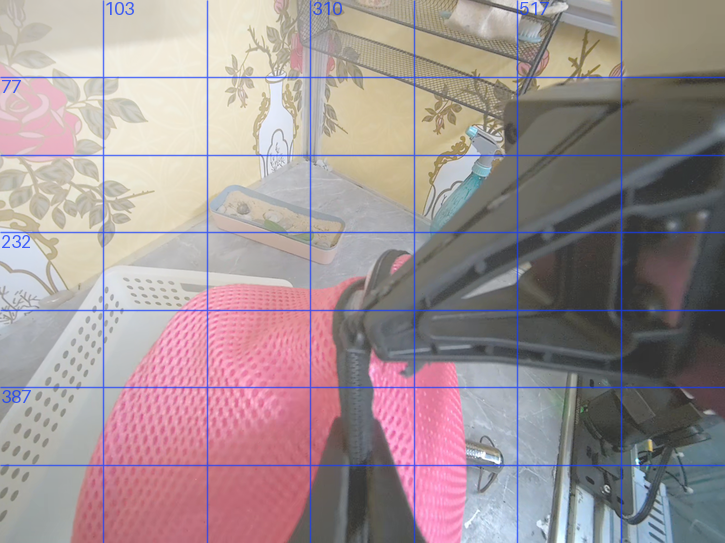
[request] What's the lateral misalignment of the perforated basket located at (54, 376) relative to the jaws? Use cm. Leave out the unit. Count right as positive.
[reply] -32.8
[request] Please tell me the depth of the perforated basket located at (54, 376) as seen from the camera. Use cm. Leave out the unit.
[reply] 33.6
